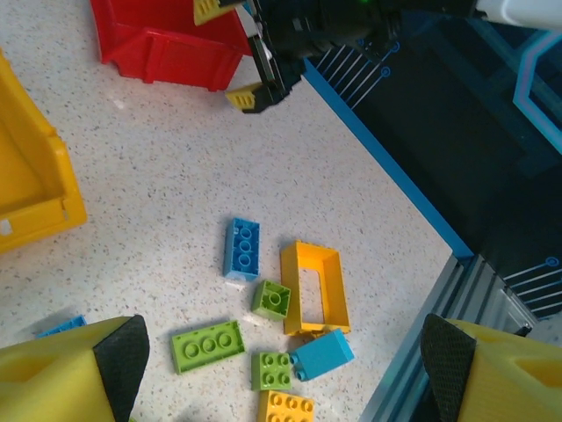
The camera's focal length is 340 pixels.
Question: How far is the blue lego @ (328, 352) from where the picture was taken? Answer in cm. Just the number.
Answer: 33.3

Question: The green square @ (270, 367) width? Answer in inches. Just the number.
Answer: 1.4

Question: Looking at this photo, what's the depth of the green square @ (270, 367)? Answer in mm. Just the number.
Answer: 316

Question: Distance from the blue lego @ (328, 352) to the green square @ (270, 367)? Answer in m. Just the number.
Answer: 0.060

